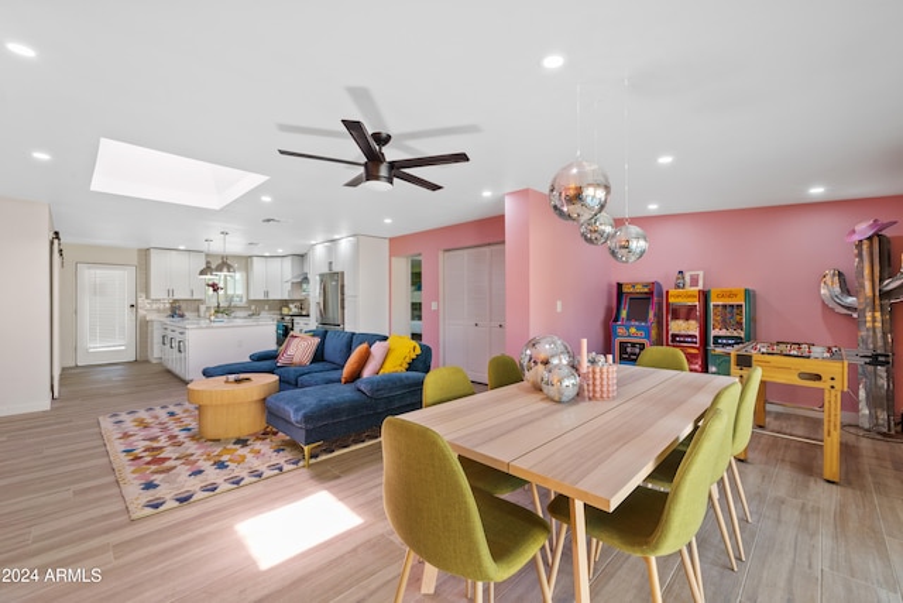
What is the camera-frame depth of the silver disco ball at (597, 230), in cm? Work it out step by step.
Opposite edges: (581, 237), (613, 220)
Physical span parallel to the image plane ≈ 23.8 cm
Span in pixels = √((613 − 581)² + (237 − 220)²) = 36 px
Focal length ≈ 380 px
Distance from the camera = focal length × physical span ÷ span in pixels = 380 × 23.8 ÷ 36 = 251.2 cm
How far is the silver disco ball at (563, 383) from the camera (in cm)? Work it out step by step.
Opposite edges: (540, 383), (580, 383)
Physical span parallel to the image plane ≈ 20.1 cm
Span in pixels = 580 − 540 = 40 px
Distance from the camera = focal length × physical span ÷ span in pixels = 380 × 20.1 ÷ 40 = 191.0 cm
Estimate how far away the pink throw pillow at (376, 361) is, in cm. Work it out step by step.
Opposite edges: (382, 341), (368, 377)
Physical span parallel to the image plane ≈ 37.4 cm
Span in pixels = √((382 − 368)² + (377 − 341)²) = 39 px
Distance from the camera = focal length × physical span ÷ span in pixels = 380 × 37.4 ÷ 39 = 364.4 cm
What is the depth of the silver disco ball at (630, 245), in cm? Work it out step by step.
Opposite edges: (607, 243), (649, 243)
Physical span parallel to the image plane ≈ 27.8 cm
Span in pixels = 649 − 607 = 42 px
Distance from the camera = focal length × physical span ÷ span in pixels = 380 × 27.8 ÷ 42 = 251.5 cm
